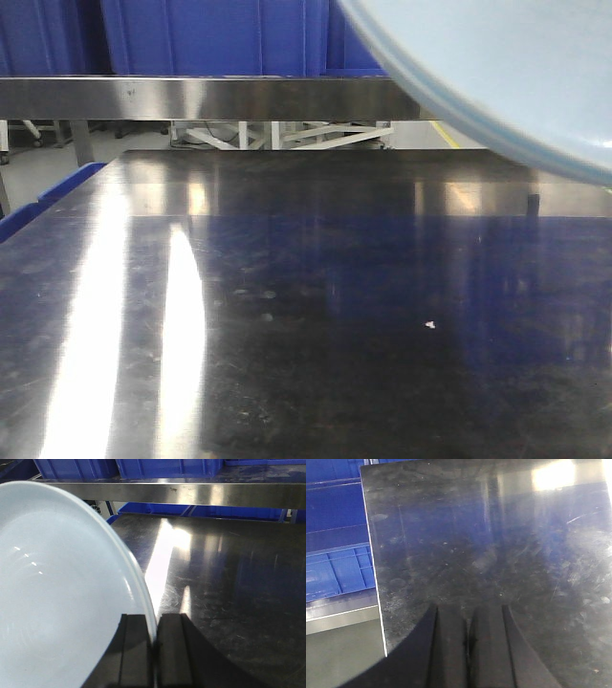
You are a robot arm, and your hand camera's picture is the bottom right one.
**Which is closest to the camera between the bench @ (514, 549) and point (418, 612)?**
That's point (418, 612).

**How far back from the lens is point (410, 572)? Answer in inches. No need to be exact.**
The camera is 14 in from point (410, 572).

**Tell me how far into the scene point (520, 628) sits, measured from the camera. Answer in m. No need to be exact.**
Its depth is about 0.30 m.

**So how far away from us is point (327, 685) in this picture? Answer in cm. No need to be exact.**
115 cm, roughly.

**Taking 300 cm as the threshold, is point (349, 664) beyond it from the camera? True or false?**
false

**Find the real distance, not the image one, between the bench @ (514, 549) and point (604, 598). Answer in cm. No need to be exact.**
It comes to 12 cm.

